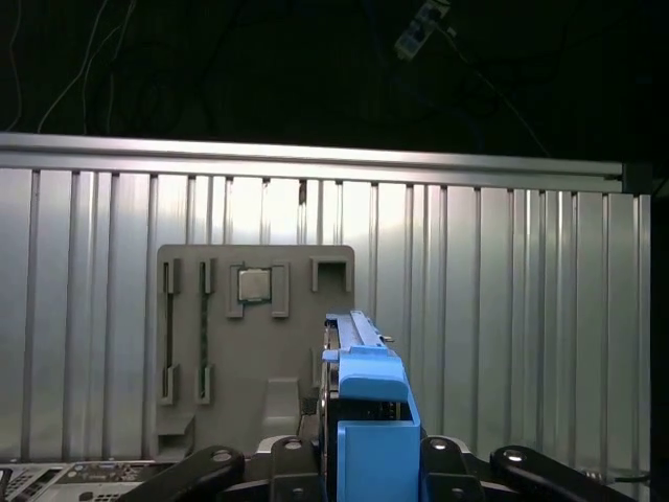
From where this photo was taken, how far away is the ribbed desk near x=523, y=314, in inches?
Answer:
18.8 in
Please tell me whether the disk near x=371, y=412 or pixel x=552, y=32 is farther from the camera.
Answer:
pixel x=552, y=32
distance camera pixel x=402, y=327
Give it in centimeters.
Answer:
46.3 cm
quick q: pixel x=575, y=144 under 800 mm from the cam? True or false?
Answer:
false
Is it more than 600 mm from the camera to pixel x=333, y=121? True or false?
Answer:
true
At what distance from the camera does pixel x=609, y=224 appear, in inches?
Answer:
19.4 in
